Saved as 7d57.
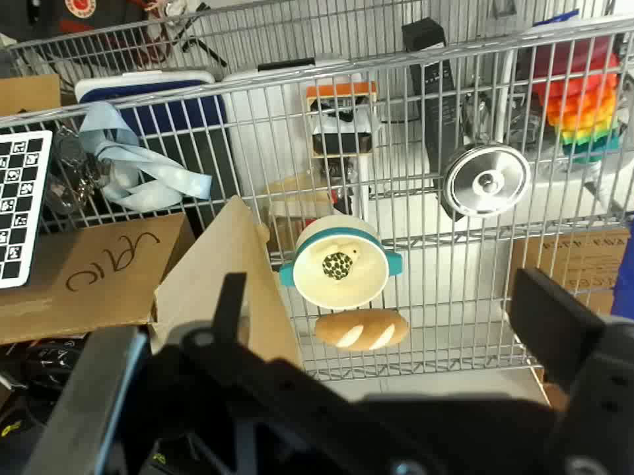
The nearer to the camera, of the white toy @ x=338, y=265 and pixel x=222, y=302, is pixel x=222, y=302.
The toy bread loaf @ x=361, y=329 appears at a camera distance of 0.768 m.
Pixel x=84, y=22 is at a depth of 1.082 m.
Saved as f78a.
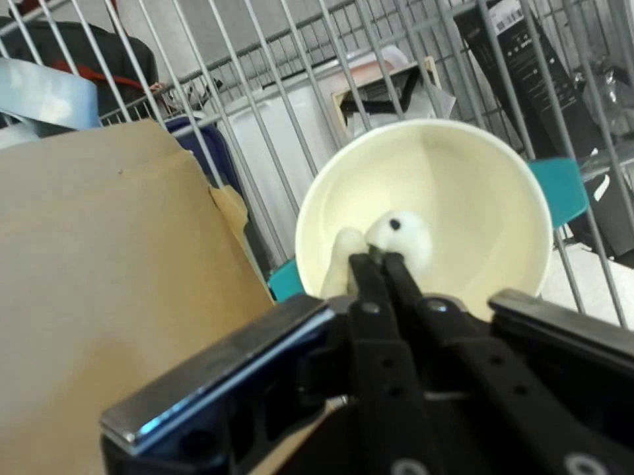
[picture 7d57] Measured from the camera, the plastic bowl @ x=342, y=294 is 0.707 m away.
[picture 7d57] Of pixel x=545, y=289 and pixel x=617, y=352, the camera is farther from pixel x=545, y=289.
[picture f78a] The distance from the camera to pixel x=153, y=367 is 0.234 m.
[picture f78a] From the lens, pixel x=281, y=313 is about 0.123 m away.
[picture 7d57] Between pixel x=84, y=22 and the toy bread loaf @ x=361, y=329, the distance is 0.929 m.
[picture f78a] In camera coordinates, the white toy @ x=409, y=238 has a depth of 0.173 m.
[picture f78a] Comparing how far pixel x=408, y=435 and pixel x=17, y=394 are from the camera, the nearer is pixel x=408, y=435.
